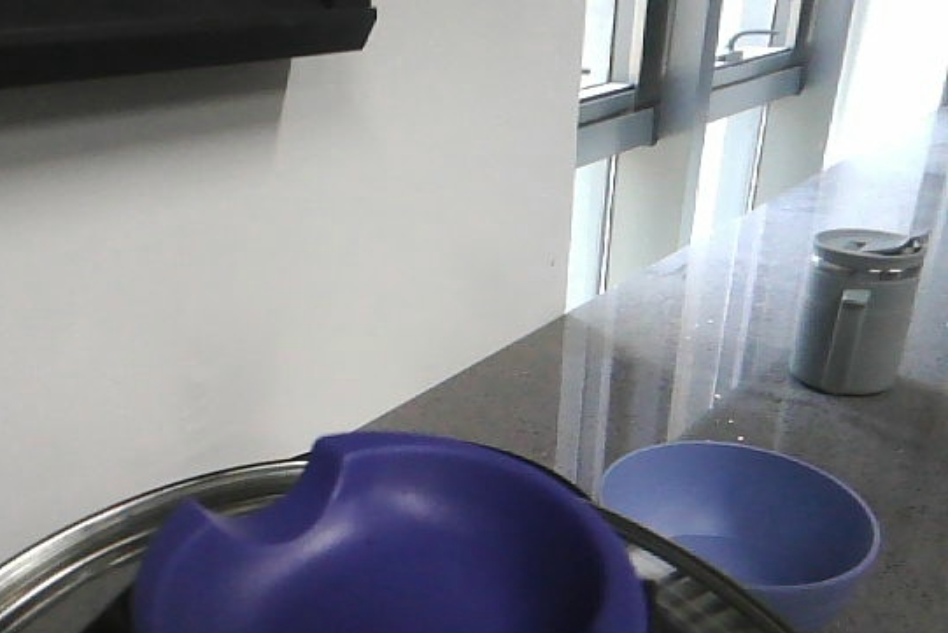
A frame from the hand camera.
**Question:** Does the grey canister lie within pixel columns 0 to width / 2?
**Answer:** no

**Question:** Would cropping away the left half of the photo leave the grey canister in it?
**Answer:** yes

